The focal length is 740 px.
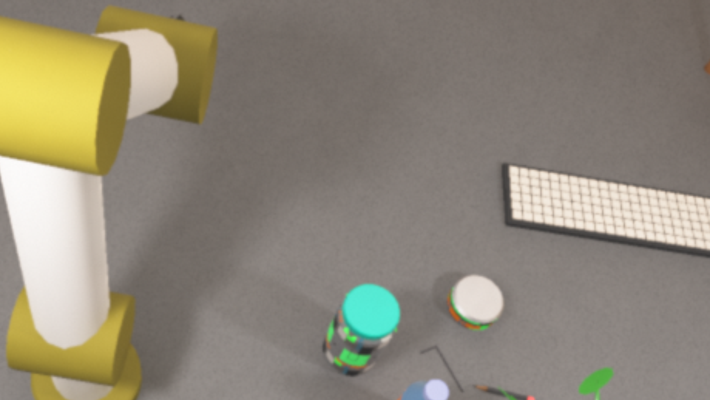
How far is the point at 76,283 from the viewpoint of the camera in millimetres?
716

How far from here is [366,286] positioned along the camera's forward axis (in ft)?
3.280

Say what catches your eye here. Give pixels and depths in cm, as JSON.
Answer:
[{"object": "can", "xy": [476, 301], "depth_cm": 115.9}, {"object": "jar", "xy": [360, 329], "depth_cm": 96.2}, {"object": "keyboard", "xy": [616, 212], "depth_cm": 134.5}]

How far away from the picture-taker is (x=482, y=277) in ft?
3.893

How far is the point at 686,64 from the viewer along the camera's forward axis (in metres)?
1.637

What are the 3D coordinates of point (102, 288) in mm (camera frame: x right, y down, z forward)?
(-268, 94, 765)

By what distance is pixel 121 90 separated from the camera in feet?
1.982

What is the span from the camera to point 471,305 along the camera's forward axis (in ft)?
3.785

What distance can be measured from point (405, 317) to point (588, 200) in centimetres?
43.1

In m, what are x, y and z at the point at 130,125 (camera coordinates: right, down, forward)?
(-0.383, -0.125, 1.246)

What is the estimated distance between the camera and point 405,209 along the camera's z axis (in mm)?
1272

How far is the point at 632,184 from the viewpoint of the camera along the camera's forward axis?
54.86 inches
